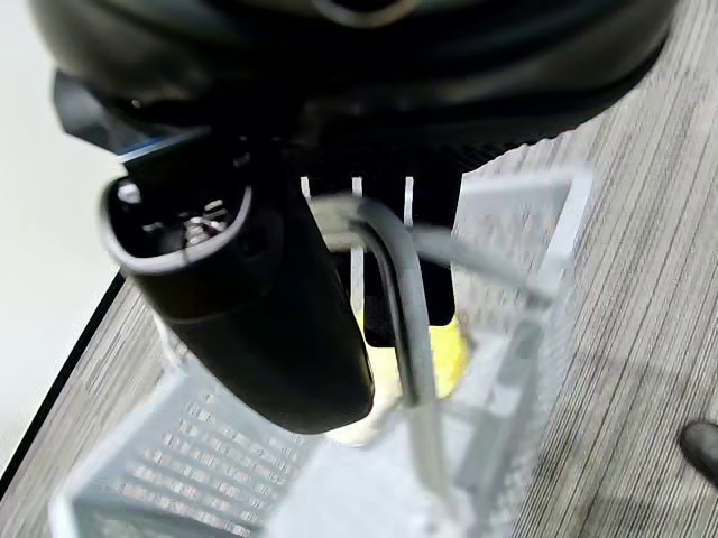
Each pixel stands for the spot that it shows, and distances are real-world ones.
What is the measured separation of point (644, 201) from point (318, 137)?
74.6 cm

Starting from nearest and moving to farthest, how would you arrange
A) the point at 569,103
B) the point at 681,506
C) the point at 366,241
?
1. the point at 569,103
2. the point at 366,241
3. the point at 681,506

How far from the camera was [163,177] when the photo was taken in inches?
2.47

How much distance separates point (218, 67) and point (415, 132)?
3.6 centimetres

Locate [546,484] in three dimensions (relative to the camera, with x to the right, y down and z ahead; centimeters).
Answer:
(29.1, 31.8, 51.9)

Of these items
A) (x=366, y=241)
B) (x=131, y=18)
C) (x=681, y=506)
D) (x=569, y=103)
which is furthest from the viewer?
(x=681, y=506)

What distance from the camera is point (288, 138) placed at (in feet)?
0.203

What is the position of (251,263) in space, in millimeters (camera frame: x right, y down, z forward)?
(-18, -3, 59)

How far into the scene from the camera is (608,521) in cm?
46.7

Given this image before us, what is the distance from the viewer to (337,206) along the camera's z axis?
0.316ft

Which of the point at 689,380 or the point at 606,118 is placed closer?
the point at 689,380

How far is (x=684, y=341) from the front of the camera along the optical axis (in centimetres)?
49.6

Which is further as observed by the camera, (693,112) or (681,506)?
(693,112)

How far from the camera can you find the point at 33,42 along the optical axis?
1.175 meters

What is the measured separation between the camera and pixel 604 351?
21.42 inches

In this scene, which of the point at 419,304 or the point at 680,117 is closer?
the point at 419,304

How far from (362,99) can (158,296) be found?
0.050m

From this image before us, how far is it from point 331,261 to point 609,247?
69.2cm

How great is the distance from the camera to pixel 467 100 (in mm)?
61

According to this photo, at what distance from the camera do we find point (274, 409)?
0.080 metres

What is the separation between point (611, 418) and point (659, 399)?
6.8cm

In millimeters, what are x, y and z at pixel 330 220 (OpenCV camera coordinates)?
(-8, -17, 99)
